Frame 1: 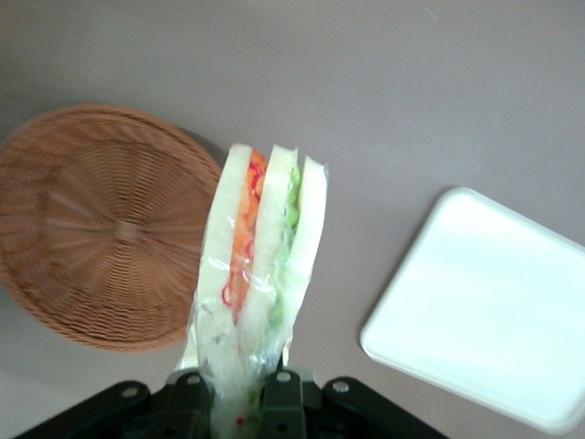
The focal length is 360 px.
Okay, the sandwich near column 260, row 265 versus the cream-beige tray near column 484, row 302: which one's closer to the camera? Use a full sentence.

For the sandwich near column 260, row 265 versus the cream-beige tray near column 484, row 302, closer to the camera is the sandwich.

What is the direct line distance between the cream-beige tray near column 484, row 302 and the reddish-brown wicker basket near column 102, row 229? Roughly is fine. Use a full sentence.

The real-world distance between the cream-beige tray near column 484, row 302 and the reddish-brown wicker basket near column 102, row 229 is approximately 20 inches.

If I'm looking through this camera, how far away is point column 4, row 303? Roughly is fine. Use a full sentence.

Point column 4, row 303 has a depth from the camera of 18 inches.

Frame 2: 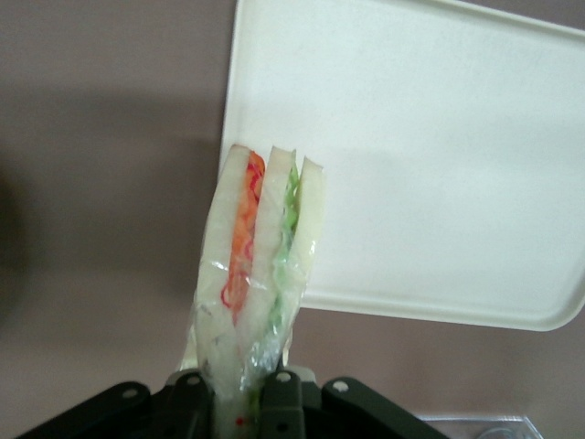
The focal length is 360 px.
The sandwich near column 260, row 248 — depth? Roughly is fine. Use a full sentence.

As far as I can tell, the sandwich near column 260, row 248 is 5 inches from the camera.

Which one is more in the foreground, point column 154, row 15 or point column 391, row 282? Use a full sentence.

Comparing point column 154, row 15 and point column 391, row 282, the smaller distance from the camera belongs to point column 154, row 15.

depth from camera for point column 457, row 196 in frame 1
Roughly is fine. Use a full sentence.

The range from the camera to point column 457, row 196 in frame 1 is 18 inches.

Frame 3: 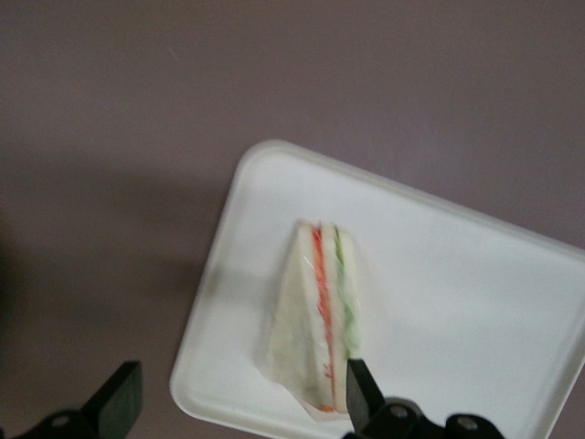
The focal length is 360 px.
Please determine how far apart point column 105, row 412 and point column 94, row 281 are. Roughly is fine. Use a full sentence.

As the crow flies, point column 105, row 412 to point column 94, row 281 is 10 inches.

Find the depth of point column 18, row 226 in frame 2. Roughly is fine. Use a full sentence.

Relative to the camera, point column 18, row 226 in frame 2 sits at a depth of 12 inches.

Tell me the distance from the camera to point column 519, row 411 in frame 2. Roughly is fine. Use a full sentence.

Point column 519, row 411 in frame 2 appears at a camera distance of 17 inches.

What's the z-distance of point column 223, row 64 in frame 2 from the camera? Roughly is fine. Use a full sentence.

Seen from the camera, point column 223, row 64 in frame 2 lies at a depth of 10 inches.

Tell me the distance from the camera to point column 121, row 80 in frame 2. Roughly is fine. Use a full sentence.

The depth of point column 121, row 80 in frame 2 is 10 inches.

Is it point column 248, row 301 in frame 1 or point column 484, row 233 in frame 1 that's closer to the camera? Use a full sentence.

When point column 248, row 301 in frame 1 and point column 484, row 233 in frame 1 are compared by distance to the camera, the closer is point column 248, row 301 in frame 1.

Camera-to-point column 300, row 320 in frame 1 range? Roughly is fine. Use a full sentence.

The depth at point column 300, row 320 in frame 1 is 19 inches.

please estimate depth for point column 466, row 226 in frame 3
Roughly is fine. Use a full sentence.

The camera is separated from point column 466, row 226 in frame 3 by 13 inches.

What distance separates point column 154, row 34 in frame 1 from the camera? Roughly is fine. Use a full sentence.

The distance from the camera to point column 154, row 34 in frame 1 is 16 inches.

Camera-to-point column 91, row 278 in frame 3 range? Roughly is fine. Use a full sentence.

Point column 91, row 278 in frame 3 is at a depth of 12 inches.

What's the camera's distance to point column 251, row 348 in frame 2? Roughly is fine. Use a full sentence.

The z-distance from the camera to point column 251, row 348 in frame 2 is 5 inches.

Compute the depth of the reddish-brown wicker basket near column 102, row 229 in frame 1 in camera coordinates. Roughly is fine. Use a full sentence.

The reddish-brown wicker basket near column 102, row 229 in frame 1 lies at roughly 17 inches from the camera.

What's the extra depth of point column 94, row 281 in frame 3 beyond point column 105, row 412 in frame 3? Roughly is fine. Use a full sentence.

Point column 94, row 281 in frame 3 is farther from the camera than point column 105, row 412 in frame 3 by 8 inches.

